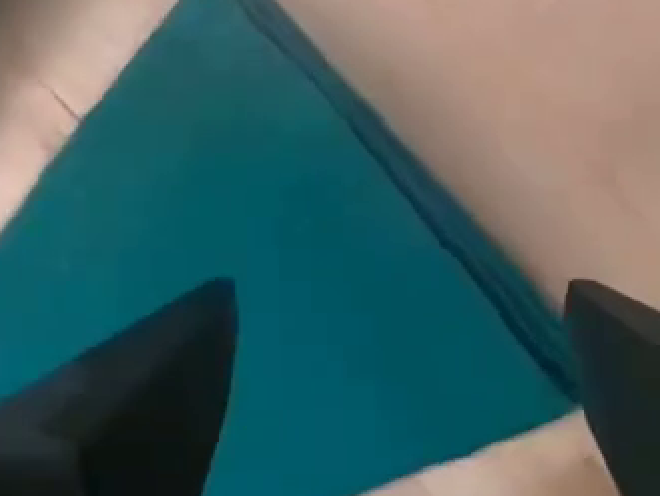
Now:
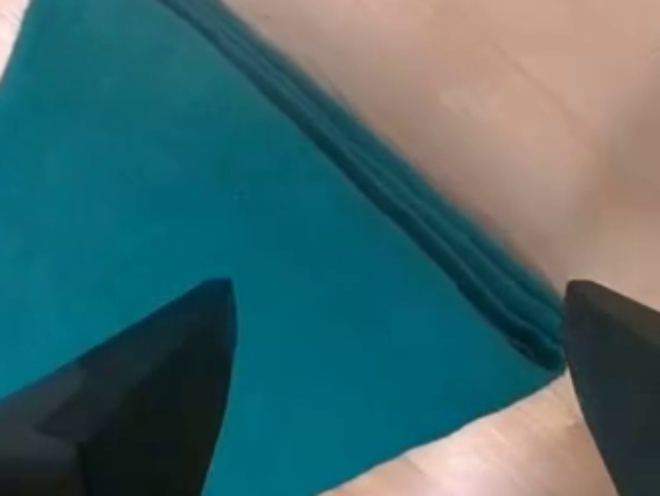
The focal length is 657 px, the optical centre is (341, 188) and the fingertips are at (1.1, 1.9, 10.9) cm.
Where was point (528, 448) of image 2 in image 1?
[541, 479]
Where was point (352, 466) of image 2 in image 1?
[370, 482]
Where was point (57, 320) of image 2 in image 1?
[88, 322]
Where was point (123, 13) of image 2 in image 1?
[234, 45]
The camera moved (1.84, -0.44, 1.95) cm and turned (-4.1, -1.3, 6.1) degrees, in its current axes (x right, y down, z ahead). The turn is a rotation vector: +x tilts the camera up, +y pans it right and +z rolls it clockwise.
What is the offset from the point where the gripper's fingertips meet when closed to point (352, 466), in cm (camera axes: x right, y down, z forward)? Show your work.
In image 1: (370, 482)
Lens distortion: small
Corrected for the turn = (370, 482) rotated by (4.1, 1.3, -6.1) degrees = (412, 422)
Parallax in x = 412 - 352 = 60 px
Pixels from centre = 412 - 341 = 71 px
Depth = (focal length * move right - pixels from centre * move ahead) / parallax = (657 * 1.84 - 71 * 1.95) / 60 = (1208.88 - 138.45) / 60 = 1070.43 / 60 = 17.8 cm
Right of the camera = (x - centre x) * depth / focal length = (352 - 341) * 17.8 / 657 = 0.3 cm
Down from the camera = (y - centre y) * depth / focal length = (466 - 188) * 17.8 / 657 = 7.5 cm
From the fingertips = (right, down, depth) - fingertips = (0.3, 7.5, 17.8) - (1.1, 1.9, 10.9) = (-0.8, 5.6, 6.9) cm
Between the fingers? no
